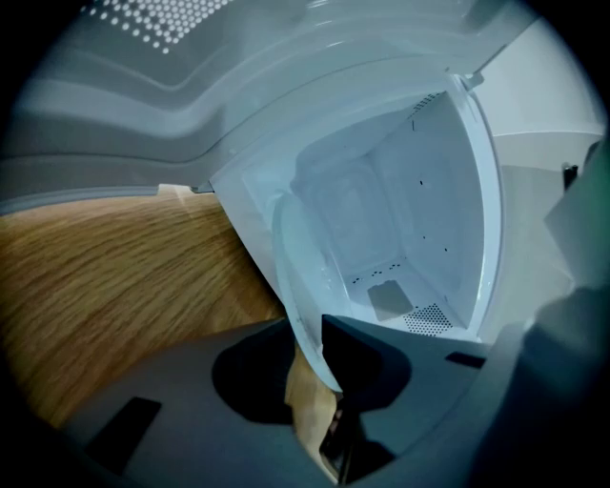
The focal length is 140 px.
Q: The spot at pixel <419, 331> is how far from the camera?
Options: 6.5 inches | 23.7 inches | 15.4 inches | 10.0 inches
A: 6.5 inches
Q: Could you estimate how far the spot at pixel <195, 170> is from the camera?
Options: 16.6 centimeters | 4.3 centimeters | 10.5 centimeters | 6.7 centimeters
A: 6.7 centimeters
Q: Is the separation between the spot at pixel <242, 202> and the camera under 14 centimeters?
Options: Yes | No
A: Yes
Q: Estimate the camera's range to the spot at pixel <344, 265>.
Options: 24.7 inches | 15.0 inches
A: 15.0 inches
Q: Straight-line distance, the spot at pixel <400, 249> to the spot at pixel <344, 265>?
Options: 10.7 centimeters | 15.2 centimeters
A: 15.2 centimeters
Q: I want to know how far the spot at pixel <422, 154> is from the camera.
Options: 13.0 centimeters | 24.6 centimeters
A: 13.0 centimeters
